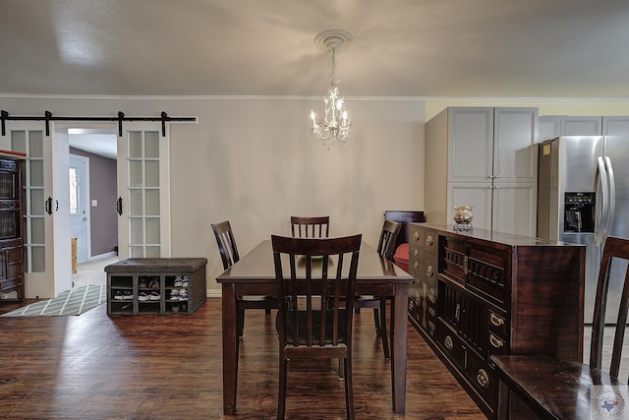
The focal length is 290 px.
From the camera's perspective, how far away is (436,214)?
3.29 meters

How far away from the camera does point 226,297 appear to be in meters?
1.54

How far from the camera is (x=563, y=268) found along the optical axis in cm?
136

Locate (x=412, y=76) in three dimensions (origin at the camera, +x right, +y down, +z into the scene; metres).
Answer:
(0.99, -1.35, 2.96)

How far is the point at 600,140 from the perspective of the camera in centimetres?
266

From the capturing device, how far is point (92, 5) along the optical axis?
187 centimetres

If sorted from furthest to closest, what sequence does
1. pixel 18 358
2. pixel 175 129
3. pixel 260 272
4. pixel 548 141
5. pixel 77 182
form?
pixel 77 182 → pixel 175 129 → pixel 548 141 → pixel 18 358 → pixel 260 272

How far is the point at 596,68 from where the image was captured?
9.04ft

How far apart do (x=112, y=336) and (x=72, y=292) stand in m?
1.81

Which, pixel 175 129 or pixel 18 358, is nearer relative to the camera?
pixel 18 358

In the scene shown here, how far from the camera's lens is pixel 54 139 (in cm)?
353

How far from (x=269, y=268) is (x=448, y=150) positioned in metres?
2.34

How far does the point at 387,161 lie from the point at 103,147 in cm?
510

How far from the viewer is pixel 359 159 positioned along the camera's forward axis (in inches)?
142

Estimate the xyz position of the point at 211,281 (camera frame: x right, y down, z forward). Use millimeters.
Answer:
(-1270, 887, 3629)

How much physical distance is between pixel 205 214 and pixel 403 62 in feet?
9.00

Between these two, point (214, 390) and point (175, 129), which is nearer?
point (214, 390)

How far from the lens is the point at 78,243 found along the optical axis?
5.62 m

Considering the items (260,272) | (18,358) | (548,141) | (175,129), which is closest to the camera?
(260,272)

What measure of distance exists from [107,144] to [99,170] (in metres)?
1.51

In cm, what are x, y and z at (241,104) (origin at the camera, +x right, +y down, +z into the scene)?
(-89, -128, 357)

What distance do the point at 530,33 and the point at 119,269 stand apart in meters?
4.15

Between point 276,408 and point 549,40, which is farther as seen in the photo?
point 549,40
